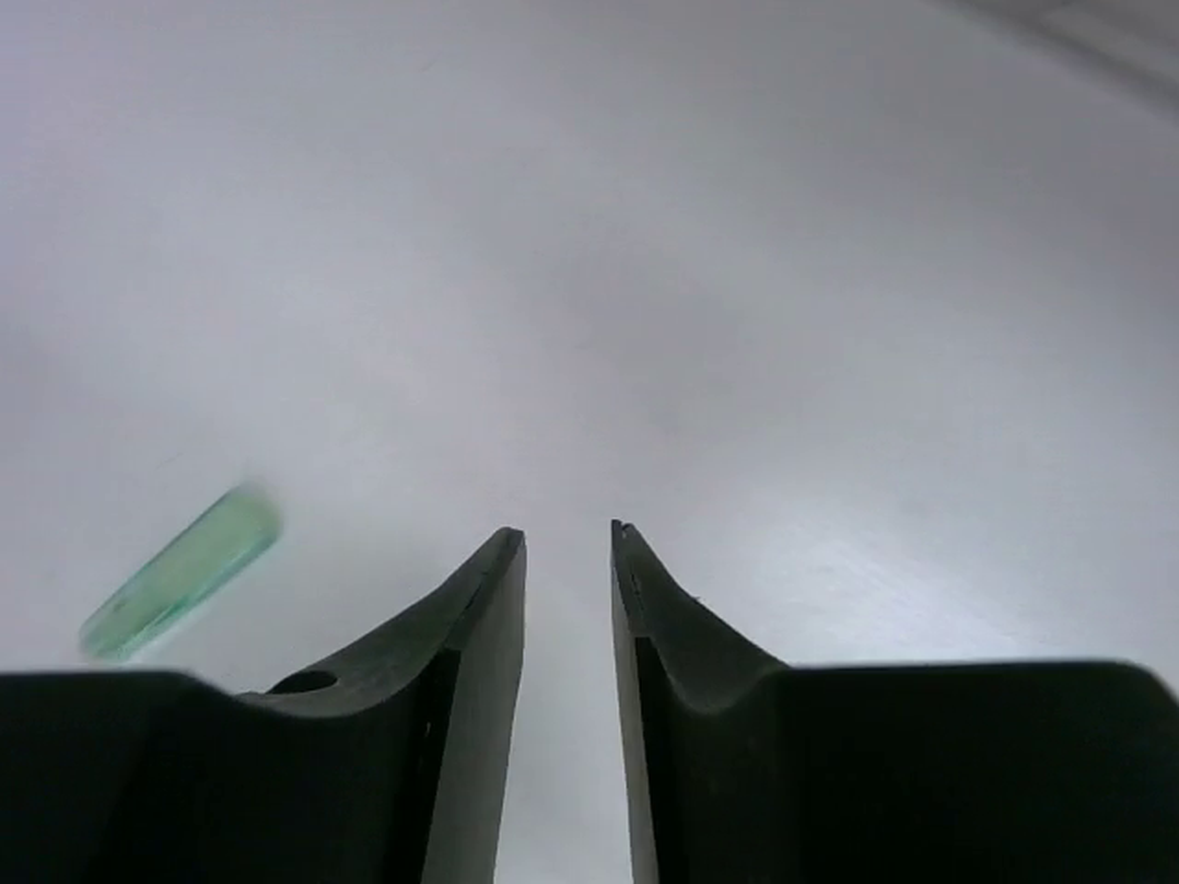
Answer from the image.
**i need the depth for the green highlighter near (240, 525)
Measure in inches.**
11.1 in

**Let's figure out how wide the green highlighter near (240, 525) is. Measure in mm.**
26 mm

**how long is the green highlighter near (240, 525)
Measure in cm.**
8.7 cm

